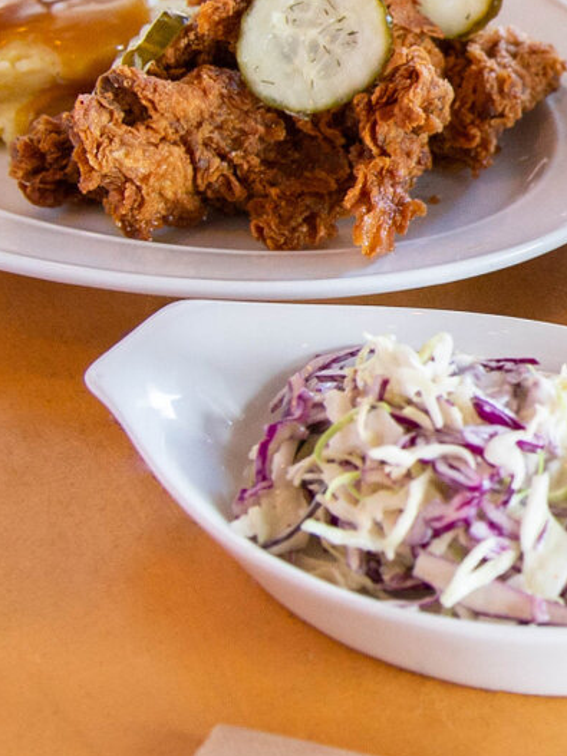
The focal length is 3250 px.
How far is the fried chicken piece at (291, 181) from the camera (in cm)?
91.5
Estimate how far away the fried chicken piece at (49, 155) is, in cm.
91.1
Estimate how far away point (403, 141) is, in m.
0.909
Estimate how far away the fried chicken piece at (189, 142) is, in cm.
90.4
